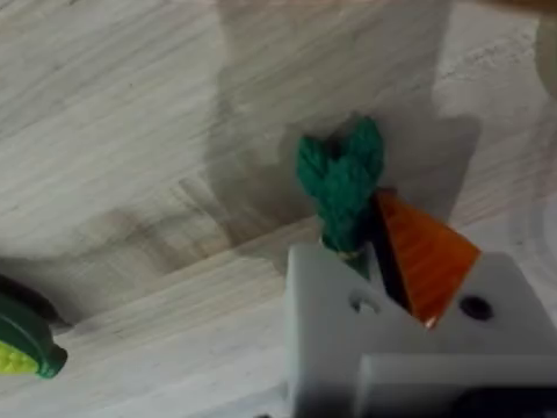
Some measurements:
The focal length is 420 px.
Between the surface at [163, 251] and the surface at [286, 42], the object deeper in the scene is the surface at [163, 251].
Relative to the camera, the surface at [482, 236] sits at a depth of 20.6 cm.
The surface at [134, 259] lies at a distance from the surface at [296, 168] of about 8.3 cm.
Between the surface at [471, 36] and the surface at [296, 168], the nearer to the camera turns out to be the surface at [471, 36].
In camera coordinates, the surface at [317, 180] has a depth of 18.2 cm.
